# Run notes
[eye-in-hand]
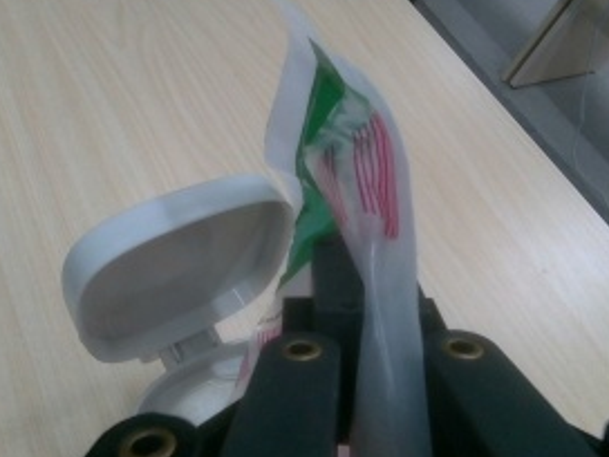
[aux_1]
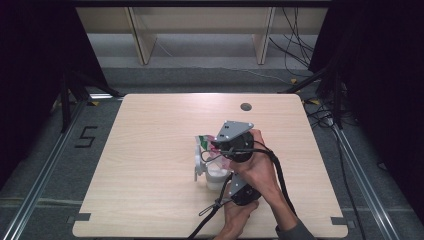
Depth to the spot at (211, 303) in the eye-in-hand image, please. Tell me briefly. 18.9 centimetres, roughly.
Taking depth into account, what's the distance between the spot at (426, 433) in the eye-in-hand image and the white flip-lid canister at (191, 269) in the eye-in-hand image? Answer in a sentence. The distance is about 10.4 centimetres.
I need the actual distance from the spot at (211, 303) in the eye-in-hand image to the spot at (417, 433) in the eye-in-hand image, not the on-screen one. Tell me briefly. Roughly 13.1 centimetres.
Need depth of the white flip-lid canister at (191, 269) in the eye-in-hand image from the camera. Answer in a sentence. The white flip-lid canister at (191, 269) in the eye-in-hand image sits about 15.6 centimetres away.
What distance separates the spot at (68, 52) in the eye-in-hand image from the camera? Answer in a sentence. I'd say 38.6 centimetres.
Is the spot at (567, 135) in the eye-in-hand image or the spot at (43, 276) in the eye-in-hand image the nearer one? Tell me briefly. The spot at (43, 276) in the eye-in-hand image.
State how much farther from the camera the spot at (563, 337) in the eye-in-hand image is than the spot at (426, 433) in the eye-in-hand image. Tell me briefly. Estimated 31.1 centimetres.
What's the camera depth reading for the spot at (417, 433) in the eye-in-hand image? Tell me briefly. Roughly 6.8 centimetres.
